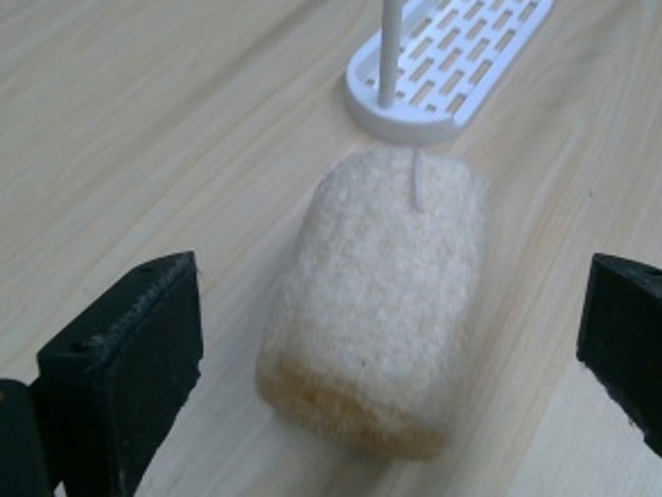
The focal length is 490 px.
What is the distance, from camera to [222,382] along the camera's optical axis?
0.18 metres

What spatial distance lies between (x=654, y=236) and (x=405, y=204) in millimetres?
130

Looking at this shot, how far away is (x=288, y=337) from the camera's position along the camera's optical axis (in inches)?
4.97

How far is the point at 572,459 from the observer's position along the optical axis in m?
0.16

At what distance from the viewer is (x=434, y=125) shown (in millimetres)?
227

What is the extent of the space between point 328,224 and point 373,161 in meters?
0.03

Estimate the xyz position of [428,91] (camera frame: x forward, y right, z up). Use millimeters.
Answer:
(253, 51, 82)

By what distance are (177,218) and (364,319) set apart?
0.13m

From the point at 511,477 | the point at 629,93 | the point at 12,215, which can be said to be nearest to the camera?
the point at 511,477

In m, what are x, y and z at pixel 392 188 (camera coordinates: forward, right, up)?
(0.150, 0.019, 0.018)

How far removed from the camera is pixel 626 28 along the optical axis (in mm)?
279

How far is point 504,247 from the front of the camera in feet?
0.67

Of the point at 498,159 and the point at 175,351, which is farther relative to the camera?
the point at 498,159

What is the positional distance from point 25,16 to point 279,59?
0.16 metres

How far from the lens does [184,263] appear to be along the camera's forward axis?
90 millimetres

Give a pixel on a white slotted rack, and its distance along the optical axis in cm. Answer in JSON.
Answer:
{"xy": [457, 46], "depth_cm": 27.0}

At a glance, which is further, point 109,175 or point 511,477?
point 109,175

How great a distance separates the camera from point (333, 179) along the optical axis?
16.1cm
